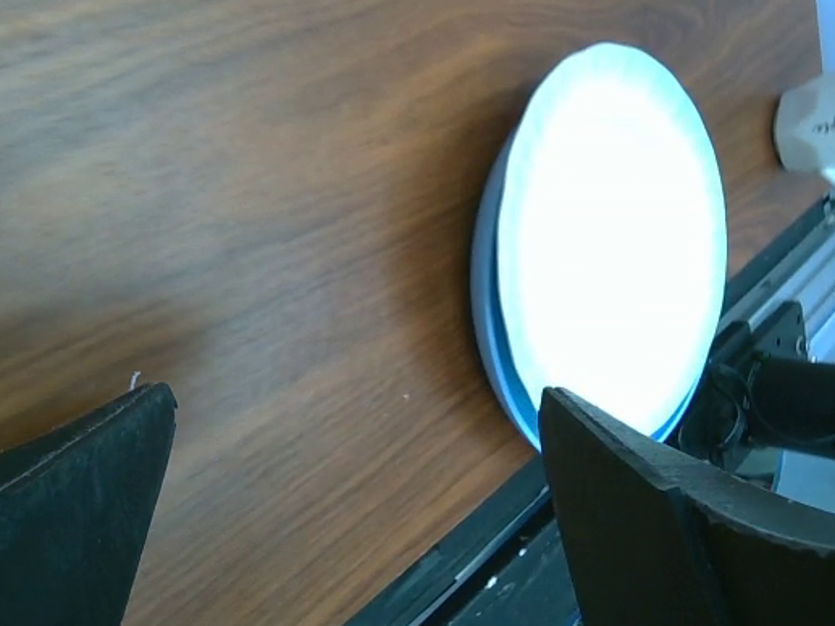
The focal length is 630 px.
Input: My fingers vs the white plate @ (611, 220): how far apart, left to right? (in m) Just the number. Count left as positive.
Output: -0.120
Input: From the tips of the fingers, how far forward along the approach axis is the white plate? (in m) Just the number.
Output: 0.157
